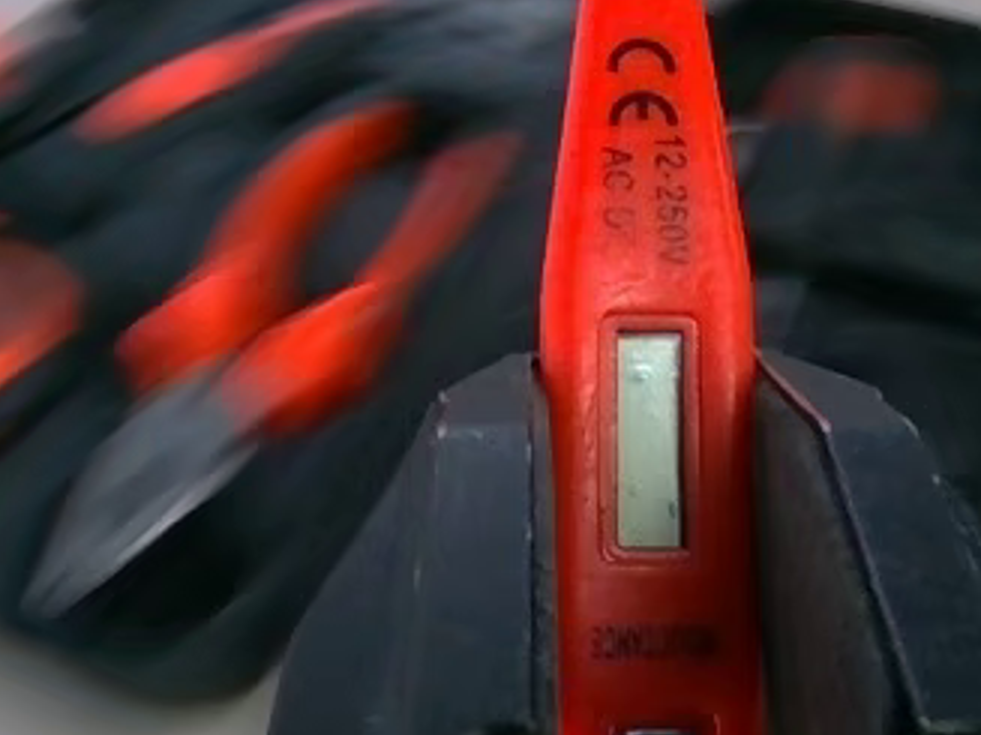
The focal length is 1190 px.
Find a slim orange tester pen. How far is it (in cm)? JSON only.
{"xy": [646, 364], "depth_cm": 9.1}
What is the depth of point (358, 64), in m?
0.300
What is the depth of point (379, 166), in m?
0.273
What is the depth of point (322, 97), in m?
0.290
